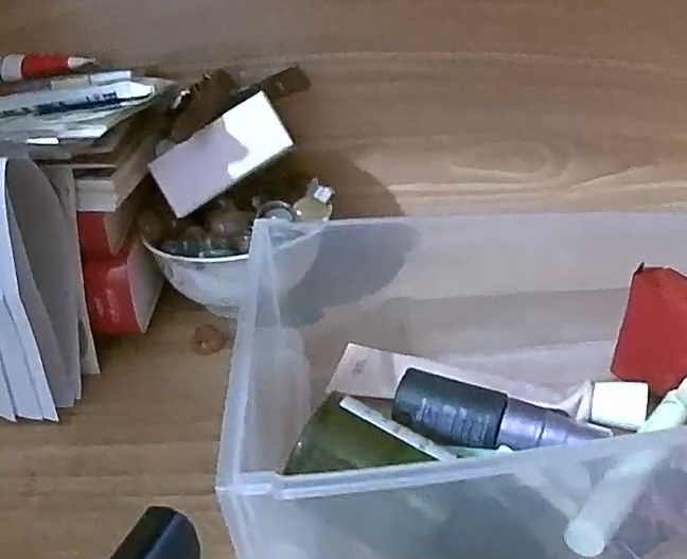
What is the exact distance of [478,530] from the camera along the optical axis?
0.568ft

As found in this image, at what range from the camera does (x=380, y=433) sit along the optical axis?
205 mm

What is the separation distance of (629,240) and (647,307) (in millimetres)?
58

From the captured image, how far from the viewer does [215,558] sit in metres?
0.226

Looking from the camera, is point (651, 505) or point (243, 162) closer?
point (651, 505)

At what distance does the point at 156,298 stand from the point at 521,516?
261 millimetres

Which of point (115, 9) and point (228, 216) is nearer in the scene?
point (228, 216)

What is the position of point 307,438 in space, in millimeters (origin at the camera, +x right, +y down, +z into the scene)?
(-12, 49, 201)

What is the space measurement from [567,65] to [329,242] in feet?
0.692

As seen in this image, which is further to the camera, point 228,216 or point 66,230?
point 228,216

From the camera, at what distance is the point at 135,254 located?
336 millimetres

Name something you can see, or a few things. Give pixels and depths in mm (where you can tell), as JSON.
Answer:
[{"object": "small bowl", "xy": [213, 271], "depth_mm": 328}, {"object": "dark green bottle", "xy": [351, 440], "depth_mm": 201}, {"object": "clear plastic bin", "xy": [362, 546]}]

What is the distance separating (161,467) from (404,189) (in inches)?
9.42

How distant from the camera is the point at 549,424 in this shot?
0.244 meters

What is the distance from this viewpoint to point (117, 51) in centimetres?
37.3

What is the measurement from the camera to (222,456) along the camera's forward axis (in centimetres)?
16.4

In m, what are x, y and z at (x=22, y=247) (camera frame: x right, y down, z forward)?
(-0.141, -0.016, 0.260)

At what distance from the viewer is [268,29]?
1.225ft
